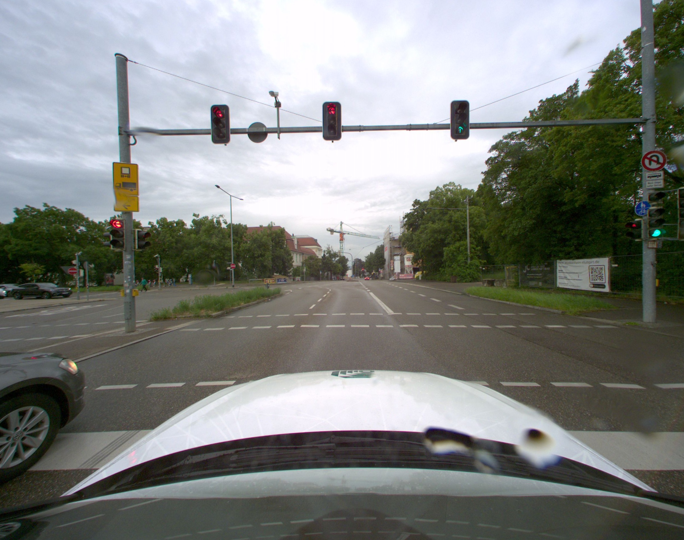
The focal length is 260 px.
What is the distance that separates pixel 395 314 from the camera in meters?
9.28

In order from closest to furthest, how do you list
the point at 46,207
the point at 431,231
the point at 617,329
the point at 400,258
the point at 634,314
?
the point at 617,329 < the point at 634,314 < the point at 431,231 < the point at 46,207 < the point at 400,258

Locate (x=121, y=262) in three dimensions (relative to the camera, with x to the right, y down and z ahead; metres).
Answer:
(-42.39, -1.35, 52.08)

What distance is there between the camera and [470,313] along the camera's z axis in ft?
31.9

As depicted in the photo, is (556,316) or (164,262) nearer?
(556,316)

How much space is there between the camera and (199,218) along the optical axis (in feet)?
196

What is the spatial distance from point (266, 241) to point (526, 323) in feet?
163

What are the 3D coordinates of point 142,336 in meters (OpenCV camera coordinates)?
(-5.21, 1.71, 7.06)

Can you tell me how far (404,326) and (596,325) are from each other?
5470mm

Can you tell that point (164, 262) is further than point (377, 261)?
No

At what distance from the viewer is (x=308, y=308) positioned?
1140 centimetres

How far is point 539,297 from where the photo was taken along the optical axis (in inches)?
445

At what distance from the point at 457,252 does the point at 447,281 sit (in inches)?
159

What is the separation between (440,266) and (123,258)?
5739cm

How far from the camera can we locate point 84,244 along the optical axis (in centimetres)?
4548

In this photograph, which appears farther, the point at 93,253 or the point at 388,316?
the point at 93,253

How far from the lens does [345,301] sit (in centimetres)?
1387

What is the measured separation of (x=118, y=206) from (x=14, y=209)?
56.4 m

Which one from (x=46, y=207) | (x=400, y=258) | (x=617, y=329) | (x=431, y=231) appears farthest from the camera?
(x=400, y=258)

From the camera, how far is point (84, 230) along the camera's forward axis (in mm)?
45633

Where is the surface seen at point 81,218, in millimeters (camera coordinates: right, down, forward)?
(-44459, -8779, 46540)

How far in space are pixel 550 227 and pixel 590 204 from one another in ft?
12.4

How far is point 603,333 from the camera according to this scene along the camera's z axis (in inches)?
246
